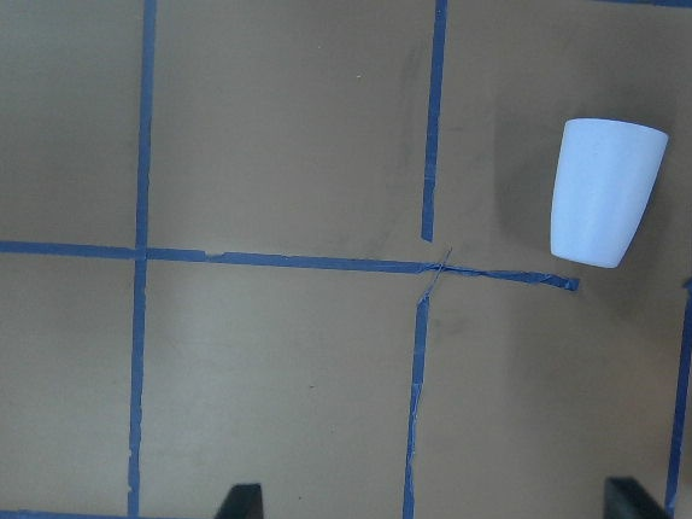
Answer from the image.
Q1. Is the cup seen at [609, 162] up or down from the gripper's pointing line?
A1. The gripper should go up.

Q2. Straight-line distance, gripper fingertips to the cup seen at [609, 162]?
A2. The gap is 33.5 centimeters.

